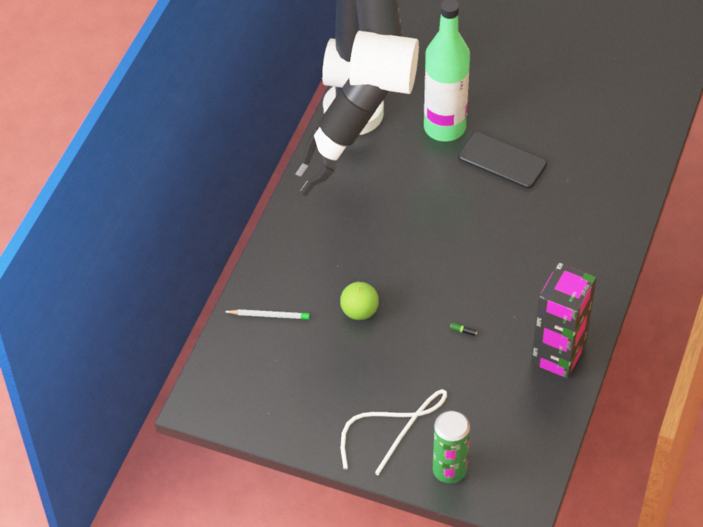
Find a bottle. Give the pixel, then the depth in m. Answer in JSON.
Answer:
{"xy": [447, 78], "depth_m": 3.074}

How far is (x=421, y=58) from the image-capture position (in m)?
3.329

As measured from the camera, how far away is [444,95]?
310.8 cm

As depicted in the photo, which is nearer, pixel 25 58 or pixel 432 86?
pixel 432 86

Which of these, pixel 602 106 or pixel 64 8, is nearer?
pixel 602 106

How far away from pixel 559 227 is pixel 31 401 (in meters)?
0.946

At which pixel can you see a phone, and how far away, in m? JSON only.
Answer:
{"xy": [502, 159], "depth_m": 3.164}

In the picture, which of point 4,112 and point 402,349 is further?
point 4,112

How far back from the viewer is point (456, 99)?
3.120 meters

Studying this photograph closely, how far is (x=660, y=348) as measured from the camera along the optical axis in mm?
3684

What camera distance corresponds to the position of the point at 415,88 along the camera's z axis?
3283mm

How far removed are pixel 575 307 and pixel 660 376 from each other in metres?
0.948

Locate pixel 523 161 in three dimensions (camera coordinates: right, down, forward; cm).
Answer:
(30.4, -18.1, 316.2)

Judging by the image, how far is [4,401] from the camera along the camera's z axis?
11.901ft

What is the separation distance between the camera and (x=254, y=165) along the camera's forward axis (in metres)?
3.831

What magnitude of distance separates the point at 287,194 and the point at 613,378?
894 millimetres

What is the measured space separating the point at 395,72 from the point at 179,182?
0.853 metres

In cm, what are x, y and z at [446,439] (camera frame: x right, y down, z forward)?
(14.2, 26.4, 267.3)

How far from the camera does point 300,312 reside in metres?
2.979
